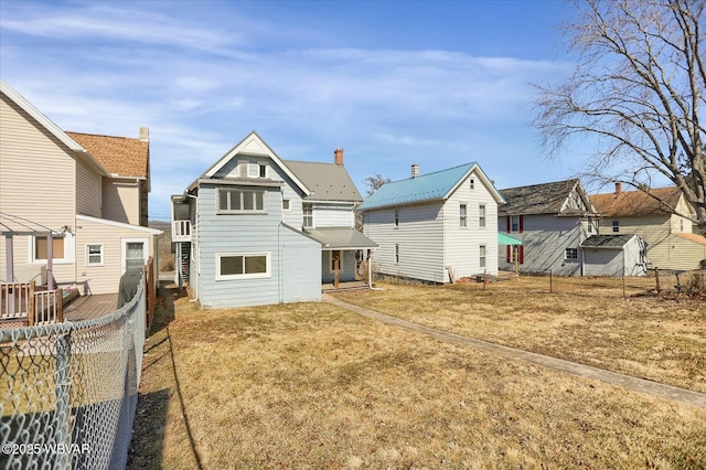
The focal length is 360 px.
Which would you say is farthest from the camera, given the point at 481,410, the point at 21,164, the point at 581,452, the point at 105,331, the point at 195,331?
the point at 21,164

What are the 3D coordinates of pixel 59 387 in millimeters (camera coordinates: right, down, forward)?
(-2123, 1103, 2621)

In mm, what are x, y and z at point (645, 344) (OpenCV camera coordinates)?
(8788, 3293, 10891)

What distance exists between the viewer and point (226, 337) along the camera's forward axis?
12016mm

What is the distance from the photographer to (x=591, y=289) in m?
22.3

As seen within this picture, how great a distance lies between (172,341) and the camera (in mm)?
11547

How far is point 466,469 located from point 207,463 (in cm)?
377

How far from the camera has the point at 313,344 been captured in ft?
37.0

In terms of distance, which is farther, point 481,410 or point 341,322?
point 341,322

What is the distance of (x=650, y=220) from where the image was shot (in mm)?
34250

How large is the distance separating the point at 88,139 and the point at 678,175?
35.1 meters

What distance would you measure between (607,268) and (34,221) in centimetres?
3707

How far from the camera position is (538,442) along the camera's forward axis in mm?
5840

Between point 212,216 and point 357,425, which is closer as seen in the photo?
point 357,425

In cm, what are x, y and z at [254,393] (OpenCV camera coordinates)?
(-210, 337, 773)

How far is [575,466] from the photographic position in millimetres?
5281

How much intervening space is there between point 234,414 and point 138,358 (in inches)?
121

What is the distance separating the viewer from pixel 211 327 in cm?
1333

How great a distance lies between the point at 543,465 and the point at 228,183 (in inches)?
600

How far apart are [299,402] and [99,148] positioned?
75.9 feet

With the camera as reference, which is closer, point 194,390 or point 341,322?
point 194,390

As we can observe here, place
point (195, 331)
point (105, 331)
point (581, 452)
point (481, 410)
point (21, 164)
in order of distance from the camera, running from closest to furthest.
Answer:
point (105, 331), point (581, 452), point (481, 410), point (195, 331), point (21, 164)

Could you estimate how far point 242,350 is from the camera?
34.9ft
